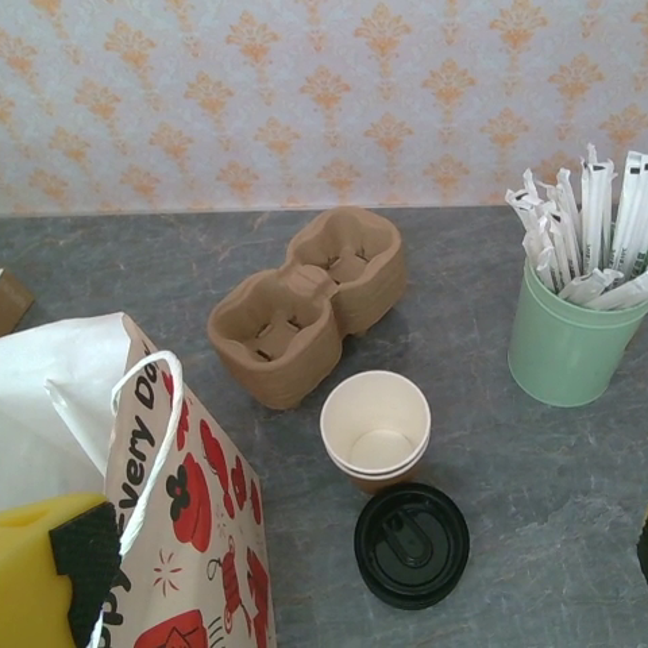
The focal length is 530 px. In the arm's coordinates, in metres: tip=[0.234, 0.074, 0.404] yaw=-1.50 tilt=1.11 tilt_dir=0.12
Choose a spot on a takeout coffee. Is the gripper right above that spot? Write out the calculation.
Takeout coffee: pixel (374, 429)
Where the gripper would land: below the picture
Gap right in the picture ≈ -0.041 m
Gap up in the picture ≈ 0.193 m
Picture right, in the arm's axes = (cos(yaw), sin(yaw)) = (cos(-1.50), sin(-1.50)) = (0.071, -0.997)
Picture up, in the arm's axes = (-sin(yaw), cos(yaw)) = (0.997, 0.071)
Move = gap right × picture right + gap up × picture up = -0.041 × (0.071, -0.997) + 0.193 × (0.997, 0.071) = (0.190, 0.055) m
Target = tip + move = (0.234, 0.074) + (0.190, 0.055) = (0.424, 0.129) m
Length of the move = √(0.190² + 0.055²) = 0.198 m
Lined up (within 0.02 m)? 0.198 ≥ 0.02, so no
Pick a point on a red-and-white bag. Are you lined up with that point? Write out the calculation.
Red-and-white bag: pixel (155, 500)
Where the gripper would land: below the picture
Gap right in the picture ≈ -0.130 m
Gap up in the picture ≈ 0.060 m
Picture right, in the arm's axes = (cos(yaw), sin(yaw)) = (cos(-1.50), sin(-1.50)) = (0.071, -0.997)
Picture up, in the arm's axes = (-sin(yaw), cos(yaw)) = (0.997, 0.071)
Move = gap right × picture right + gap up × picture up = -0.130 × (0.071, -0.997) + 0.060 × (0.997, 0.071) = (0.051, 0.134) m
Target = tip + move = (0.234, 0.074) + (0.051, 0.134) = (0.285, 0.208) m
Length of the move = √(0.051² + 0.134²) = 0.143 m
Lined up (within 0.02 m)? 0.143 ≥ 0.02, so no
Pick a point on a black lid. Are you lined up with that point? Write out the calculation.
Black lid: pixel (411, 544)
Where the gripper would land: below the picture
Gap right in the picture ≈ -0.010 m
Gap up in the picture ≈ 0.084 m
Picture right, in the arm's axes = (cos(yaw), sin(yaw)) = (cos(-1.50), sin(-1.50)) = (0.071, -0.997)
Picture up, in the arm's axes = (-sin(yaw), cos(yaw)) = (0.997, 0.071)
Move = gap right × picture right + gap up × picture up = -0.010 × (0.071, -0.997) + 0.084 × (0.997, 0.071) = (0.083, 0.016) m
Target = tip + move = (0.234, 0.074) + (0.083, 0.016) = (0.317, 0.090) m
Length of the move = √(0.083² + 0.016²) = 0.085 m
Lined up (within 0.02 m)? 0.085 ≥ 0.02, so no
